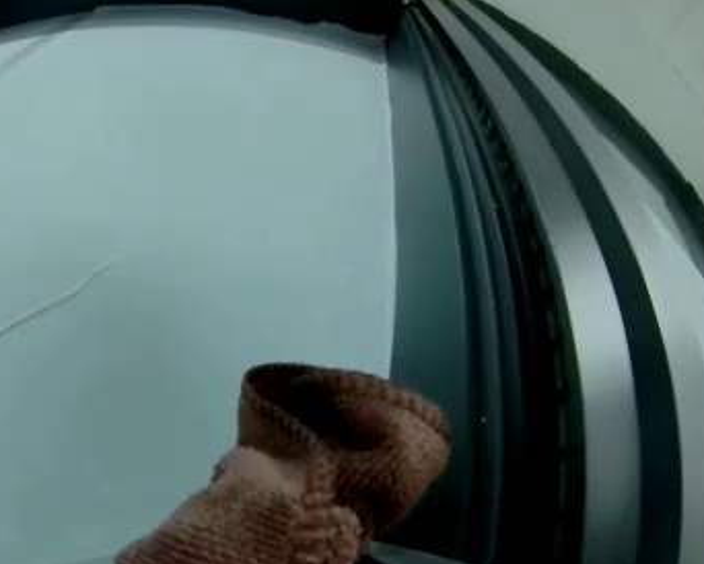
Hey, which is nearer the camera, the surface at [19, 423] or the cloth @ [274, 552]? The cloth @ [274, 552]
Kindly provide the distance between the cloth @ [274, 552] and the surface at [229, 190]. 18.3cm
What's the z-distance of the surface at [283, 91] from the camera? 26.5cm
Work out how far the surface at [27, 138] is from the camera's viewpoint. 15.8cm
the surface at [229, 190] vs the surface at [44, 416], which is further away The surface at [229, 190]
